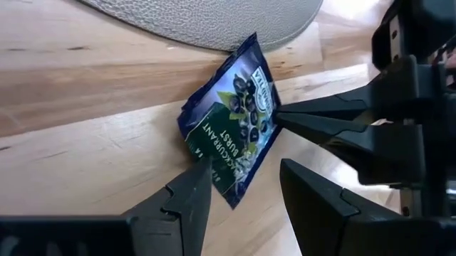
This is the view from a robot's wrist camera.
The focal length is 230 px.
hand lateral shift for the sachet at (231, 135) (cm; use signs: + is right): -0.9
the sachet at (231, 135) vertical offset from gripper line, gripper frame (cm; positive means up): 1.1
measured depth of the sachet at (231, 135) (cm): 12.3
